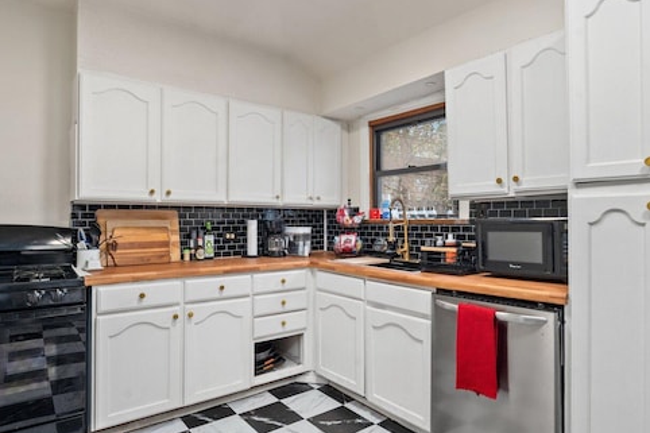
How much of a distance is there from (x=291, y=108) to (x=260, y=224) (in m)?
0.98

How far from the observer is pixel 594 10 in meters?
1.48

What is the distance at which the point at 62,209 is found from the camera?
2638 mm

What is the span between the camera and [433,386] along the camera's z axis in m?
1.99

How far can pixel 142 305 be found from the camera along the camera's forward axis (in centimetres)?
223

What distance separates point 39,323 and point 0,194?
3.46ft

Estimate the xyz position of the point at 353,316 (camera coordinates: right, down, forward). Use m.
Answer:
(0.18, 0.60, 2.51)

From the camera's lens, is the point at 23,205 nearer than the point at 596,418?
No

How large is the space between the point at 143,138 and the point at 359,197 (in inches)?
68.4

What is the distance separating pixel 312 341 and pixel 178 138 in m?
1.62

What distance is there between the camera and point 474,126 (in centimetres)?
221

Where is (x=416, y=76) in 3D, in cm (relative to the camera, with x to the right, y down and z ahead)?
(60, -91, 269)

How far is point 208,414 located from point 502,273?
182 cm

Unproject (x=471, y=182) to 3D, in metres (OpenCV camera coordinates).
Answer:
(0.79, -0.18, 2.22)

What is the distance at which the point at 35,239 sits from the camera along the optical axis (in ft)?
7.68

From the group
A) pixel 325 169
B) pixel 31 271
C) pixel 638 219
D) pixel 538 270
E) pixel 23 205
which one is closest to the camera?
pixel 638 219

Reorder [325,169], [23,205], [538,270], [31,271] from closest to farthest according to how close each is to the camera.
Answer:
[538,270]
[31,271]
[23,205]
[325,169]

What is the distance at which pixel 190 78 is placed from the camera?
115 inches

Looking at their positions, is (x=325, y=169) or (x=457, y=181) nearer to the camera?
(x=457, y=181)

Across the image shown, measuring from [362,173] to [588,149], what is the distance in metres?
2.12

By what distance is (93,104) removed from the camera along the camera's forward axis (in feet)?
7.87

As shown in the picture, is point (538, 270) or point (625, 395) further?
point (538, 270)

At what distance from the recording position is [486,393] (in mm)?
1720
